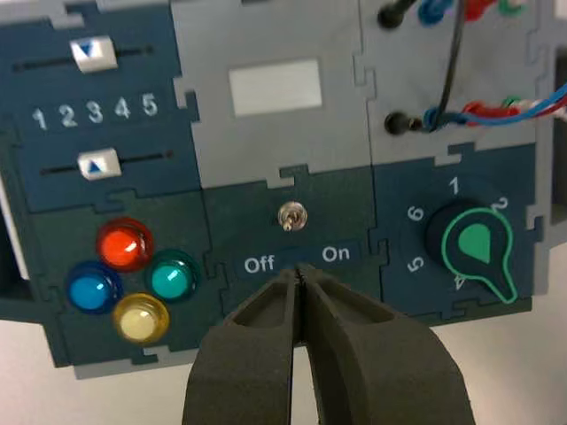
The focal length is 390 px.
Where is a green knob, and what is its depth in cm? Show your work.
Position in the image: (474, 243)
Edges: (431, 217), (510, 262)
Size in pixels = √((510 − 431)² + (262 − 217)²) = 91 px
Real size ≈ 5.0 cm
Depth = focal length × real size ÷ size in pixels = 390 × 5.0 ÷ 91 = 21.4 cm
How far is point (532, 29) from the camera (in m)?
0.214
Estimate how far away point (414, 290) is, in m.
0.244
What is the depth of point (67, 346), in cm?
23.9
